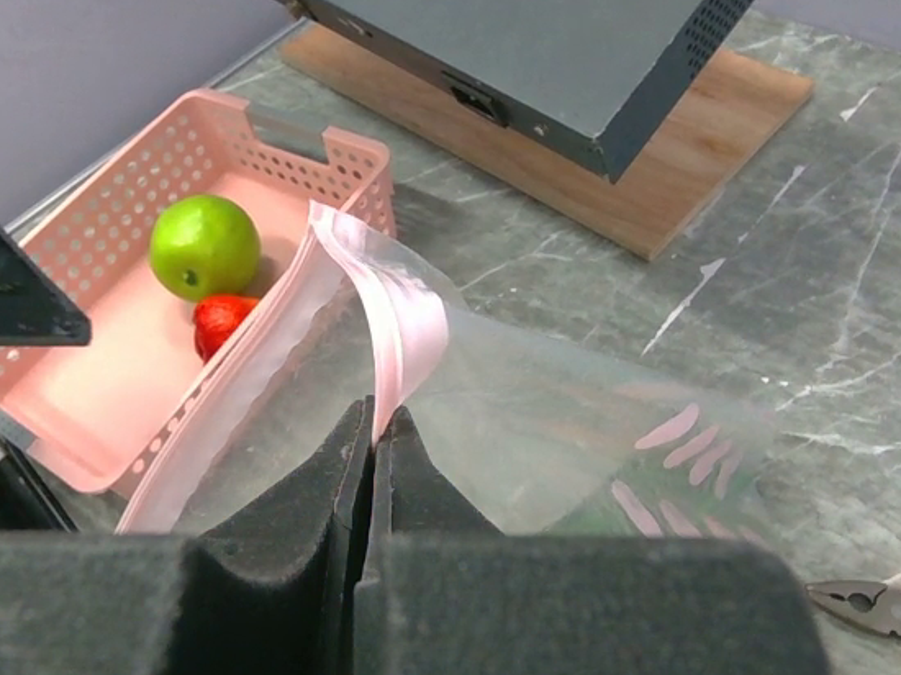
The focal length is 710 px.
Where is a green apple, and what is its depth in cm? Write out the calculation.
Pixel: (207, 246)
Opposite edges: (150, 259), (257, 235)
Apparent size = √((257 - 150)² + (259 - 235)²) = 110 px
Real size ≈ 7.8 cm
Distance = focal length · real size / apparent size = 710 · 7.8 / 110 = 50.3 cm
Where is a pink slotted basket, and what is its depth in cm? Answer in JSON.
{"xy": [100, 397], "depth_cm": 52.0}
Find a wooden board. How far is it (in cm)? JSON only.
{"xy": [742, 99], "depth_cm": 56.9}
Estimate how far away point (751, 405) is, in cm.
43.0
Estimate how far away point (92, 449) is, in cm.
49.4
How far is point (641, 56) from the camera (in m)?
0.269
